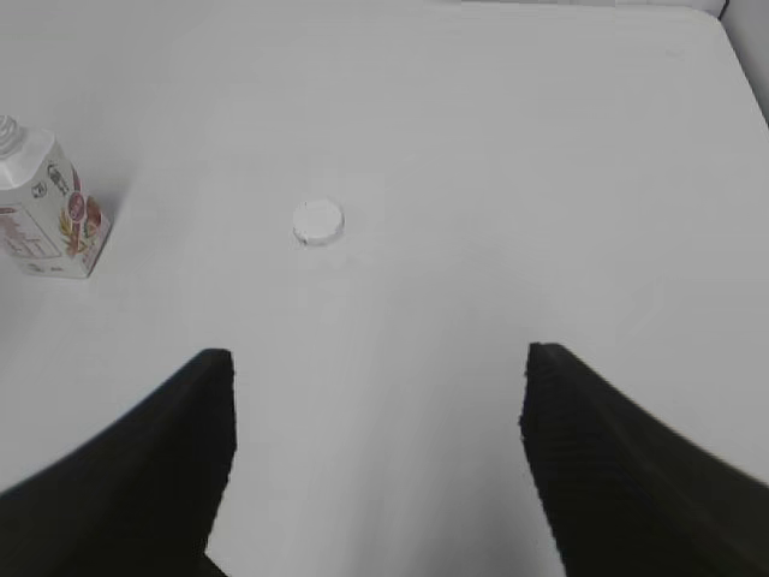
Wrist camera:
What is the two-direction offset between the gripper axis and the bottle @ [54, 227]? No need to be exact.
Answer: 20 centimeters left, then 6 centimeters down
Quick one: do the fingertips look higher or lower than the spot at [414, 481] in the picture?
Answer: higher
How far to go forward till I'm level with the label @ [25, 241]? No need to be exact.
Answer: about 26 centimeters
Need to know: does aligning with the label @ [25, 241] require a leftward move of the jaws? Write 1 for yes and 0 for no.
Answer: 1
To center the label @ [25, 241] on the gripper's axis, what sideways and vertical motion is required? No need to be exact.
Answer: 22 centimeters left, then 7 centimeters down
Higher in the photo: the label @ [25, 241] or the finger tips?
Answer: the label @ [25, 241]
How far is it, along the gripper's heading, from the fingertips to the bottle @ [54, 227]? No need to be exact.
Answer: about 26 centimeters
